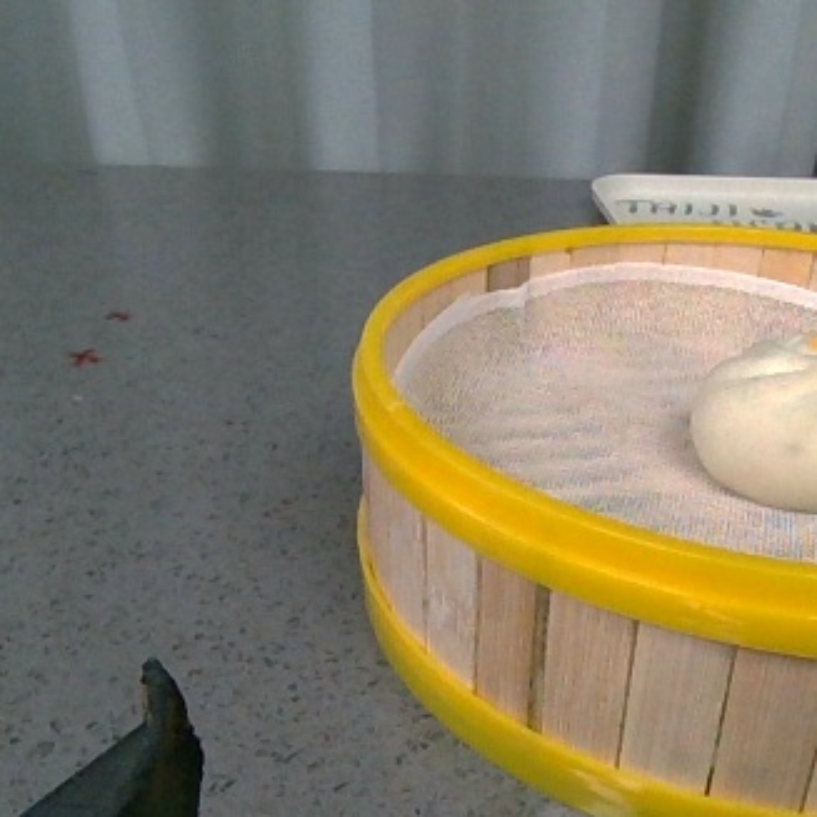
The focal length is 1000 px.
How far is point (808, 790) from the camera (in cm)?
18.6
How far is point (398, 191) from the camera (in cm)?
66.5
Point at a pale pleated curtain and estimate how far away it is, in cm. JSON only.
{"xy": [468, 43], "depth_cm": 68.5}
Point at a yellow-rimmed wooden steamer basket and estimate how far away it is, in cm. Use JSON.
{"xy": [718, 680], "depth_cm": 17.7}
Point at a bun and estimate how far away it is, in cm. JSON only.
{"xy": [803, 420], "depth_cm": 25.0}
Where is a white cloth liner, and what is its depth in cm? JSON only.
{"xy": [543, 396], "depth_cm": 30.9}
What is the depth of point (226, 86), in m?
0.687
